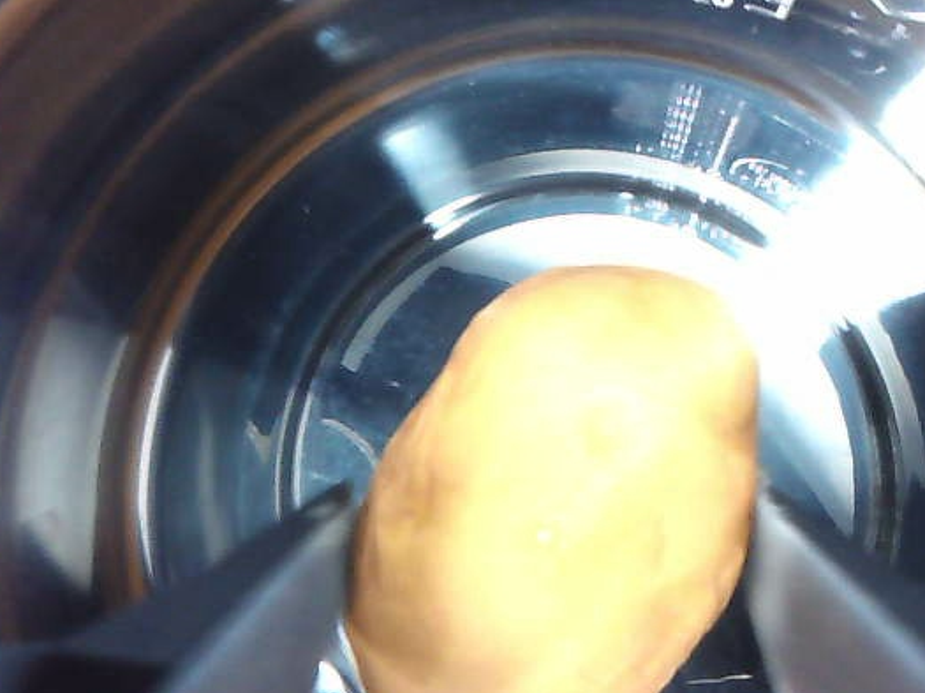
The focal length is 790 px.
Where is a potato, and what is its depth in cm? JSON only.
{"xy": [550, 540], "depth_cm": 10.4}
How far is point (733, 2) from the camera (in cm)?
14.5
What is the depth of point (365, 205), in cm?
17.5
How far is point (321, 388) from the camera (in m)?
0.183
